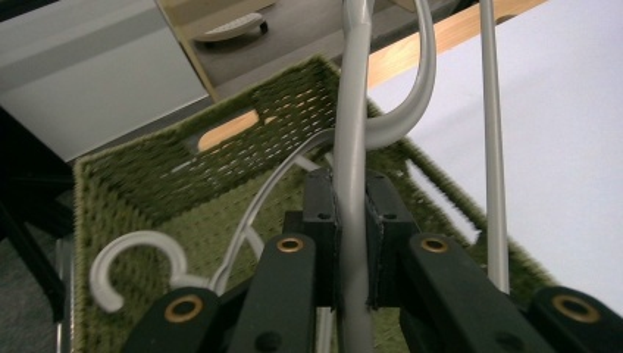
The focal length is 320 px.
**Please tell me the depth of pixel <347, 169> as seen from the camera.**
3.6 inches

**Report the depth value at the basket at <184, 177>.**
13.8 inches

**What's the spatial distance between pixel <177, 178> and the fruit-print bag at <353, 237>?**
There isn't a fruit-print bag in this view.

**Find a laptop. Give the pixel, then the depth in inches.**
The camera can't see the laptop from here.

